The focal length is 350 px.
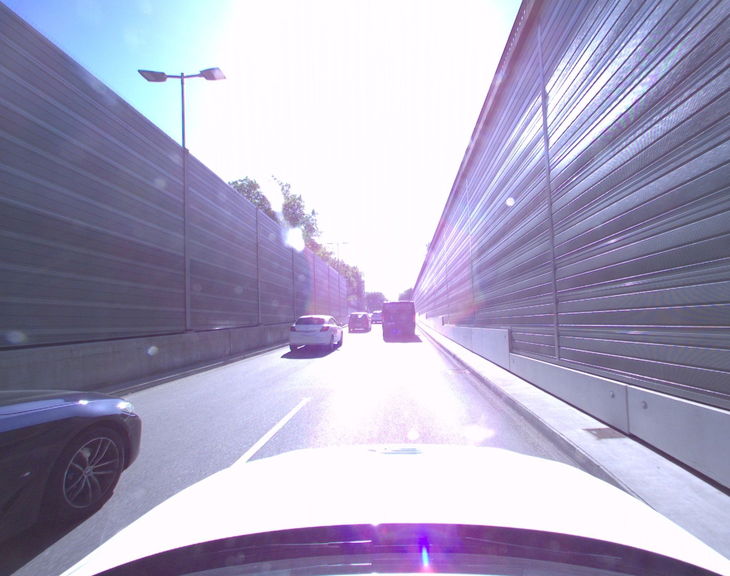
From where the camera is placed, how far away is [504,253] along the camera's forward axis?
25.2 ft

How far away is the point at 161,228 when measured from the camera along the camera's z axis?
30.7 ft

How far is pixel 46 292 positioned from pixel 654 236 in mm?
8676

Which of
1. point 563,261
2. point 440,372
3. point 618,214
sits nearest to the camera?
point 618,214

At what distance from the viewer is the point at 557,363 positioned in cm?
505

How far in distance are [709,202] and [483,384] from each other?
5.08m

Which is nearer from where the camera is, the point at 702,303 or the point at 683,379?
the point at 702,303

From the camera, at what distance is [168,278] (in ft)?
31.0

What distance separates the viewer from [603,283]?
3912 mm

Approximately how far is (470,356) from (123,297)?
8.73 m

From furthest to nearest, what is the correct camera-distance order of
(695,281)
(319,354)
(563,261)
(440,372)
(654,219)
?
(319,354) > (440,372) > (563,261) > (654,219) > (695,281)

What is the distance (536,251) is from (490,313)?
3.43 meters

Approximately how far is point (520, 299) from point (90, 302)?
27.5 feet

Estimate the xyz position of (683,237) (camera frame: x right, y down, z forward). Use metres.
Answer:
(2.68, -0.41, 2.74)

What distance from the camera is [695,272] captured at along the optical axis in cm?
266

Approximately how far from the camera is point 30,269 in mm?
6118

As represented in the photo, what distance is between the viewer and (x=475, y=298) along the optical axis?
1086 cm

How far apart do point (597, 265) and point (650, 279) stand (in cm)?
93

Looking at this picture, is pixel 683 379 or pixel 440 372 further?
pixel 440 372

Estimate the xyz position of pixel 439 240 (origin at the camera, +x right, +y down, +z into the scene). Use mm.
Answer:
(4335, -2643, 19733)

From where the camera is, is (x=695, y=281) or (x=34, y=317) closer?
(x=695, y=281)

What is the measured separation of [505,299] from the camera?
7735 millimetres

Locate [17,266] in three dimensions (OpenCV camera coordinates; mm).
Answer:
(-5399, -300, 5926)
